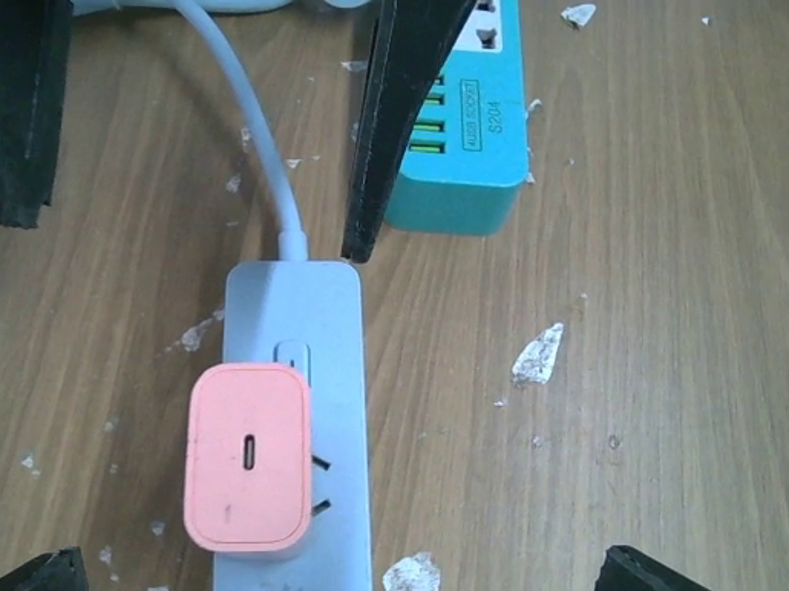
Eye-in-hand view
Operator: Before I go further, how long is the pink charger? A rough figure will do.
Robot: Around 4 cm long.
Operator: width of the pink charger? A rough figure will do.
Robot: It's about 3 cm across.
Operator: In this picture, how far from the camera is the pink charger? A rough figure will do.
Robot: Approximately 13 cm.
